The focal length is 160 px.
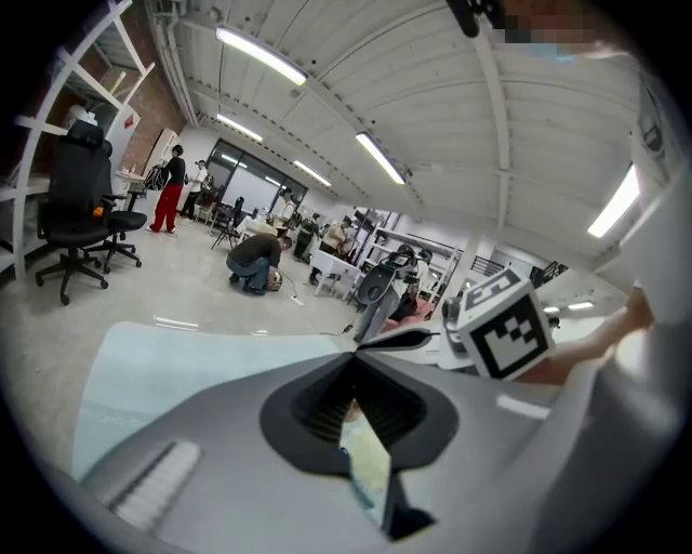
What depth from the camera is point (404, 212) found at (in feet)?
13.467

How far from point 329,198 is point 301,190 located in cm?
90.2

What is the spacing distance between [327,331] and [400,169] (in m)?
3.193

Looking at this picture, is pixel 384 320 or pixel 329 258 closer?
pixel 384 320

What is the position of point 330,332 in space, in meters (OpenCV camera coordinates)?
(-0.224, 0.724, 1.965)

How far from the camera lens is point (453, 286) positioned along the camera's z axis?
9.668 ft

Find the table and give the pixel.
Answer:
(162, 368)

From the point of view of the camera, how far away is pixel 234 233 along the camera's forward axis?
8.389 feet

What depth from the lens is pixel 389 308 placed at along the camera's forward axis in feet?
5.982

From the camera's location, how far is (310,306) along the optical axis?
2396mm

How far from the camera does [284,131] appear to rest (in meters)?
2.847

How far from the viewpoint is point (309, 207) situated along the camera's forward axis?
4.614 m

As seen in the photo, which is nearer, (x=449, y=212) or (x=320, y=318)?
(x=320, y=318)

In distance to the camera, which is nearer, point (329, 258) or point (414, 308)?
point (414, 308)

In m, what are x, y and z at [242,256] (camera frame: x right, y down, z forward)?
(-1.201, -0.205, 1.661)

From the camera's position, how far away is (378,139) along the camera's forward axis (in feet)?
7.246

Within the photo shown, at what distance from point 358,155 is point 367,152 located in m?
0.302

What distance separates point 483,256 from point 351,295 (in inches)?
304.96
